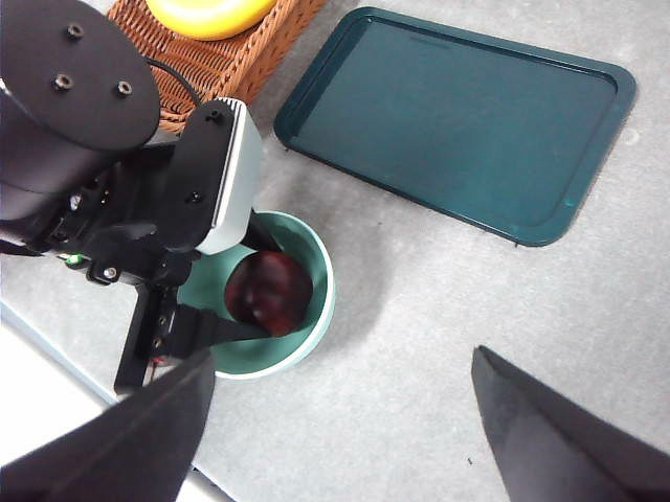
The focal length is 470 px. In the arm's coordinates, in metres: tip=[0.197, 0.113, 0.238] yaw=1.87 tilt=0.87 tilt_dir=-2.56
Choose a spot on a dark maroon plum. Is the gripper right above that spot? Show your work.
Dark maroon plum: at (268, 288)
Going straight down, the gripper lands at: (442, 436)
Error right in the picture ~ -0.101 m
Error up in the picture ~ 0.089 m
Picture right, in the arm's axes = (cos(yaw), sin(yaw)) = (cos(1.87), sin(1.87)) = (-0.295, 0.956)
Picture up, in the arm's axes = (-sin(yaw), cos(yaw)) = (-0.956, -0.295)
Move = error right * picture right + error up * picture up = -0.101 * (-0.295, 0.956) + 0.089 * (-0.956, -0.295) = (-0.055, -0.123) m
New position = tip + move = (0.197, 0.113) + (-0.055, -0.123) = (0.142, -0.010) m
Distance to move = sqrt((-0.055)**2 + (-0.123)**2) = 0.135 m
Lined up (within 0.02 m)? 0.135 >= 0.02, so no
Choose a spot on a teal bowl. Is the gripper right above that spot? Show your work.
Teal bowl: at (245, 360)
Going straight down, the gripper lands at: (442, 436)
Error right in the picture ~ -0.123 m
Error up in the picture ~ 0.045 m
Picture right, in the arm's axes = (cos(yaw), sin(yaw)) = (cos(1.87), sin(1.87)) = (-0.295, 0.956)
Picture up, in the arm's axes = (-sin(yaw), cos(yaw)) = (-0.956, -0.295)
Move = error right * picture right + error up * picture up = -0.123 * (-0.295, 0.956) + 0.045 * (-0.956, -0.295) = (-0.007, -0.131) m
New position = tip + move = (0.197, 0.113) + (-0.007, -0.131) = (0.190, -0.018) m
Distance to move = sqrt((-0.007)**2 + (-0.131)**2) = 0.131 m
Lined up (within 0.02 m)? 0.131 >= 0.02, so no
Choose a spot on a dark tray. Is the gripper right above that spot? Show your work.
Dark tray: at (487, 130)
Going straight down, the gripper lands at: (442, 436)
Error right in the picture ~ 0.055 m
Error up in the picture ~ 0.228 m
Picture right, in the arm's axes = (cos(yaw), sin(yaw)) = (cos(1.87), sin(1.87)) = (-0.295, 0.956)
Picture up, in the arm's axes = (-sin(yaw), cos(yaw)) = (-0.956, -0.295)
Move = error right * picture right + error up * picture up = 0.055 * (-0.295, 0.956) + 0.228 * (-0.956, -0.295) = (-0.234, -0.015) m
New position = tip + move = (0.197, 0.113) + (-0.234, -0.015) = (-0.037, 0.098) m
Distance to move = sqrt((-0.234)**2 + (-0.015)**2) = 0.234 m
Lined up (within 0.02 m)? 0.234 >= 0.02, so no
